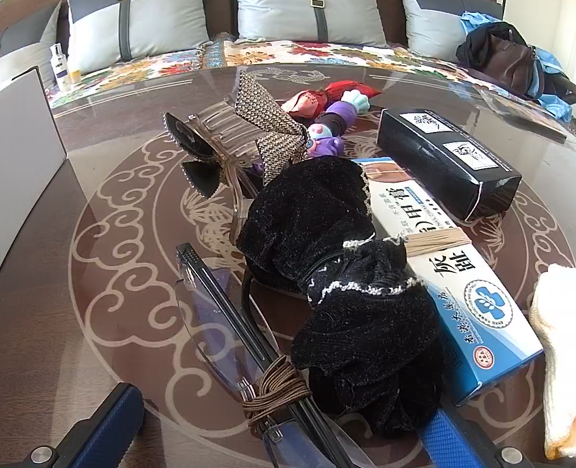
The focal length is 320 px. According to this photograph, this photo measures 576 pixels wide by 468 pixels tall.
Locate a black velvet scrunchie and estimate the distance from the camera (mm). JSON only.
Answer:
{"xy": [335, 299], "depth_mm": 84}

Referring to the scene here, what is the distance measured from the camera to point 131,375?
108 mm

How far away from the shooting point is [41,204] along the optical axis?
197 millimetres

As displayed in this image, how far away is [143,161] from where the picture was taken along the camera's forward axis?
22.7 centimetres

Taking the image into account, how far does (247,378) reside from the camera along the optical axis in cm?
11.0

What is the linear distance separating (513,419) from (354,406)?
8.4 cm

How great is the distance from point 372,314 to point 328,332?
1.3 cm

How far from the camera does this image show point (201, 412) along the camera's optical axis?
0.10 metres

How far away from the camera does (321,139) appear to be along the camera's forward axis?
0.671ft

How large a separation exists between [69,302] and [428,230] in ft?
0.59

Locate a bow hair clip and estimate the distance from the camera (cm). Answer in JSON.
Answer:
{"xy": [252, 139], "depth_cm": 12.8}

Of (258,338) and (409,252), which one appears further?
(409,252)

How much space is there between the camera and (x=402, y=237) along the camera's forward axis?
0.13 m

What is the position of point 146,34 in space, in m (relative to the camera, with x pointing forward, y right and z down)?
(0.875, -0.465, -0.722)

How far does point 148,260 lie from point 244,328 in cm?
8.2

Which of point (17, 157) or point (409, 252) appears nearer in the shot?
point (409, 252)

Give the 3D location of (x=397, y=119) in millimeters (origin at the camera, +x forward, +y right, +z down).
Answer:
(214, 79, -86)

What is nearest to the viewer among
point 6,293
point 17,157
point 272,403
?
point 272,403

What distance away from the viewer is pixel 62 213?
0.18 metres
